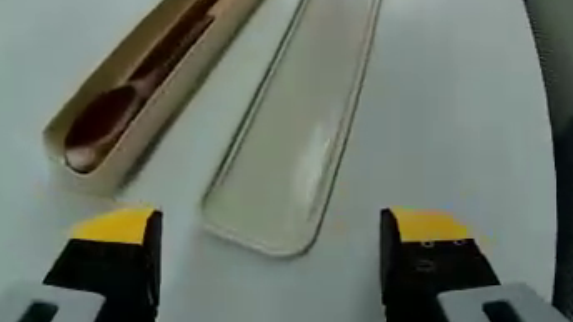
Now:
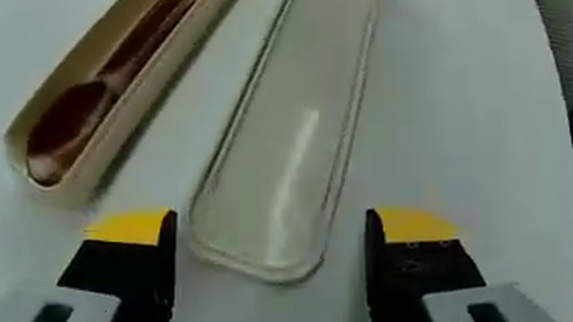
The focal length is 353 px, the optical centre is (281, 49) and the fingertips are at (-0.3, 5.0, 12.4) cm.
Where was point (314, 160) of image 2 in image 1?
[313, 155]
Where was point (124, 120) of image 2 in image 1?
[151, 120]
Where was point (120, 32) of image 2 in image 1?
[147, 44]
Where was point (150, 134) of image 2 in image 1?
[174, 131]
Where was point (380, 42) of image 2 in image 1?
[379, 52]
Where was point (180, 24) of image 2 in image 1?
[201, 38]
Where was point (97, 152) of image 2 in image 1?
[127, 146]
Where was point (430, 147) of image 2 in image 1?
[418, 146]
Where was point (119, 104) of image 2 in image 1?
[147, 105]
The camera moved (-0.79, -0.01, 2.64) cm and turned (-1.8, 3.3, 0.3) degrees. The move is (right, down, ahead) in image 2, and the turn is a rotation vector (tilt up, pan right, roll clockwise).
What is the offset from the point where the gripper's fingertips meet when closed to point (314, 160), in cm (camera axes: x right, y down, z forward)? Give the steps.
In image 1: (313, 155)
Lens distortion: small
With the camera's turn undone = (313, 155) rotated by (1.8, -3.3, -0.3) degrees = (293, 143)
Shift in x = 293 - 314 = -21 px
Pixels from centre = 293 - 281 = 12 px
Depth = (focal length * move right - pixels from centre * move ahead) / shift = (353 * (-0.79) - 12 * 2.64) / (-21) = (-278.87 - 31.68) / (-21) = -310.55 / (-21) = 14.8 cm
Right of the camera = (x - centre x) * depth / focal length = (314 - 281) * 14.8 / 353 = 1.4 cm
Down from the camera = (y - centre y) * depth / focal length = (160 - 49) * 14.8 / 353 = 4.7 cm
Offset = (right, down, depth) - fingertips = (1.4, 4.7, 14.8) - (-0.3, 5.0, 12.4) = (1.7, -0.3, 2.4) cm
Between the fingers? no
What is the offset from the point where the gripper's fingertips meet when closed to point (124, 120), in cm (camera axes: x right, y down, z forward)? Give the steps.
In image 1: (151, 120)
Lens distortion: too large to triangulate
Depth: about 15.0 cm
Right of the camera: about -7.3 cm
Down from the camera: about 3.3 cm
Offset = (right, down, depth) - fingertips = (-7.3, 3.3, 15.0) - (-0.3, 5.0, 12.4) = (-7.0, -1.7, 2.6) cm
Between the fingers? no
